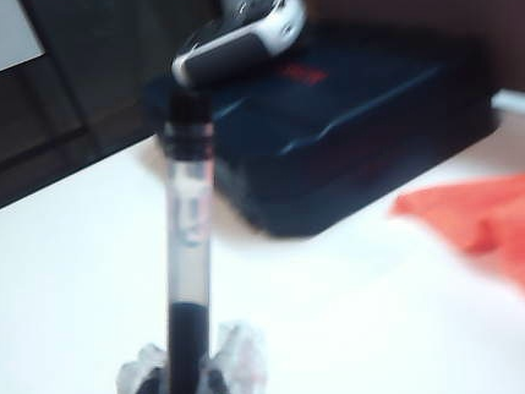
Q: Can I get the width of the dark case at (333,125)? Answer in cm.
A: approximately 27.9 cm
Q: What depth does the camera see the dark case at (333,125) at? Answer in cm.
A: approximately 46.1 cm
